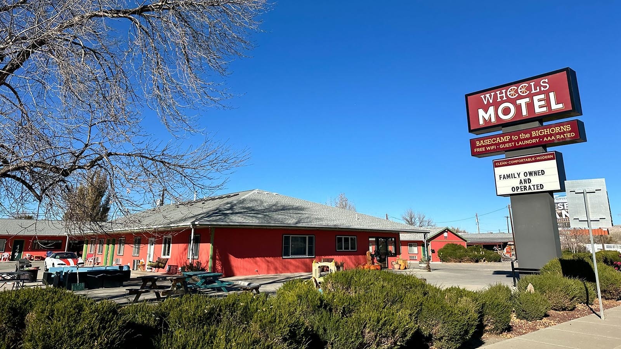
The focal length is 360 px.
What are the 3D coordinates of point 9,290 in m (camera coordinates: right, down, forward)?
(-2.92, 1.13, 3.53)

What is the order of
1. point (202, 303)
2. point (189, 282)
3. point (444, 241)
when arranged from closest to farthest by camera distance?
1. point (202, 303)
2. point (189, 282)
3. point (444, 241)

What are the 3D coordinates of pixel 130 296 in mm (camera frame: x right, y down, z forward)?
(-5960, 4057, 12016)

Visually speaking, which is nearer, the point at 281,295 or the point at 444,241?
the point at 281,295

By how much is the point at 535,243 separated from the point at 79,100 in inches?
604

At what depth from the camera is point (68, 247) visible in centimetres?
4012

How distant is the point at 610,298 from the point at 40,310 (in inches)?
597

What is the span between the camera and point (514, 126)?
50.2 ft

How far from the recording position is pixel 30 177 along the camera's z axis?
298 inches

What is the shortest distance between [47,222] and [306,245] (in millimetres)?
14348

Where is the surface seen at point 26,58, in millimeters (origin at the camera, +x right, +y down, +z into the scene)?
(-5778, -2362, 7371)

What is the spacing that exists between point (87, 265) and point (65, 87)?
26.9 meters

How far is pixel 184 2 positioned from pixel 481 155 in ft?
42.7

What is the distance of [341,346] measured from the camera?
14.7 feet

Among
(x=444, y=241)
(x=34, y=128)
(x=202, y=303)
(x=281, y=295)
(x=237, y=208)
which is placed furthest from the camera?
(x=444, y=241)

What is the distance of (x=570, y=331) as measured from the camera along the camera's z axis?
7602 millimetres

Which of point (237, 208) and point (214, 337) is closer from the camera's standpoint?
point (214, 337)

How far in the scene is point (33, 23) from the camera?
735 centimetres

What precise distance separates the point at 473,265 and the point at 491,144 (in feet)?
81.8

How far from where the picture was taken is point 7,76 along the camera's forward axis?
7.22m

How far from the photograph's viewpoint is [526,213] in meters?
14.3

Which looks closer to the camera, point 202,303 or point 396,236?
point 202,303

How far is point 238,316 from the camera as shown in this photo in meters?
4.12
